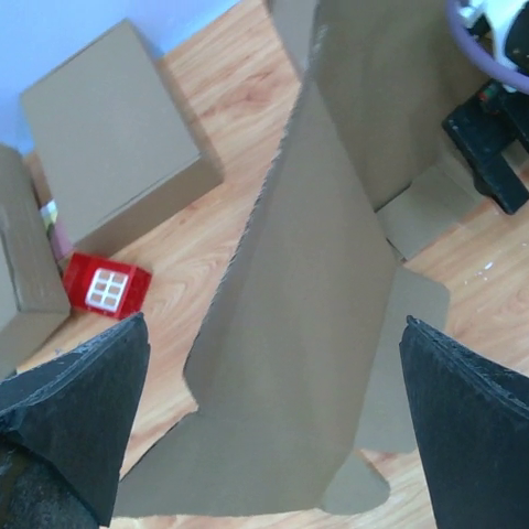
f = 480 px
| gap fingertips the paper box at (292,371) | 15.2 centimeters. |
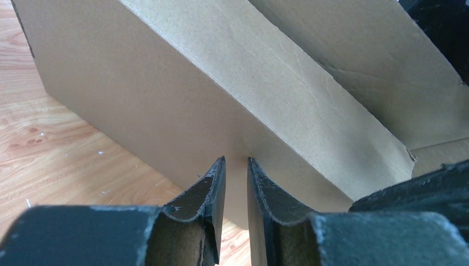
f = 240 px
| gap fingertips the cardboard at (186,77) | 6.1 centimeters. |
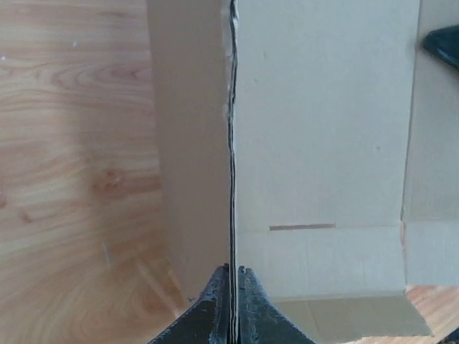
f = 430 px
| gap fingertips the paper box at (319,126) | 23.1 centimeters. |
